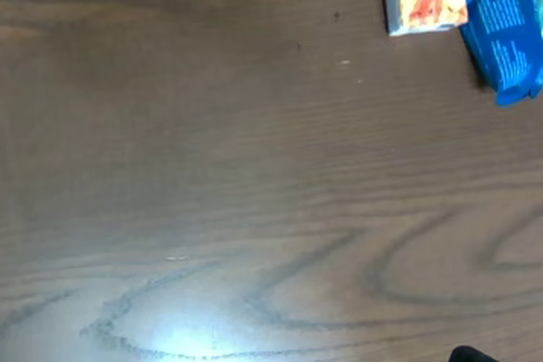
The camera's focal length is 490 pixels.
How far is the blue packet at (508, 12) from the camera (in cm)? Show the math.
Real span ~ 5.3 cm
Endpoints: (468, 18), (536, 8)
Span in the image = sqrt((536 - 468)**2 + (18 - 8)**2) = 69 px
Depth = focal length * real span / span in the image = 490 * 5.3 / 69 = 37.6 cm
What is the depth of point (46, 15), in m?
0.341
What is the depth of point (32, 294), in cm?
34.6
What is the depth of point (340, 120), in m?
0.377
